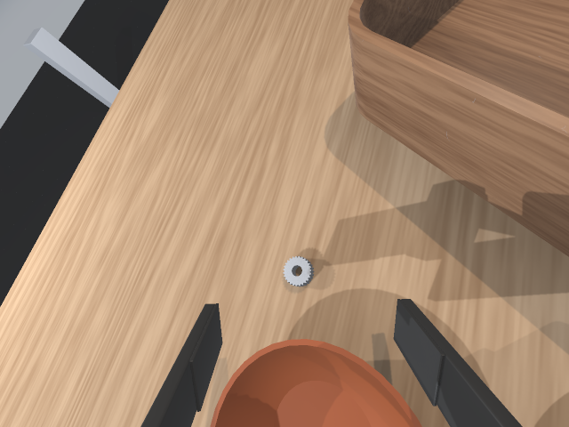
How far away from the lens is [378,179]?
0.181 metres

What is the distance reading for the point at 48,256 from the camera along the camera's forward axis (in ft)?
0.942

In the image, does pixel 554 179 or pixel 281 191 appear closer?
pixel 554 179

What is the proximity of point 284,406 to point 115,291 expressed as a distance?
0.627 feet

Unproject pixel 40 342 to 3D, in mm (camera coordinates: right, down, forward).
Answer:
(-251, 132, 246)

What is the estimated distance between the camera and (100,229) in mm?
271

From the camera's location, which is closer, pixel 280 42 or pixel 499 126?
pixel 499 126

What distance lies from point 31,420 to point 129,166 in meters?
0.259

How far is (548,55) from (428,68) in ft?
0.413

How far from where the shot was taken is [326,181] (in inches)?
7.68

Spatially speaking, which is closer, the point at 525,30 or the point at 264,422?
the point at 264,422

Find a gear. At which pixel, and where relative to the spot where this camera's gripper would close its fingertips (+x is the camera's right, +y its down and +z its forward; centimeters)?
[292,269], offset (-0.6, -1.4, 5.1)

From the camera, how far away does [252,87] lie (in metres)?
0.261

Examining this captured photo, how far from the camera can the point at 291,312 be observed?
0.171 m

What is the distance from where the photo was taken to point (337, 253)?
174 mm

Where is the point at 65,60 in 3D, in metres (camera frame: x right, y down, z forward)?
(-1.486, -1.034, 1.623)

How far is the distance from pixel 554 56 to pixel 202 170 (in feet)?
0.948

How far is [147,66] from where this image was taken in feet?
1.159
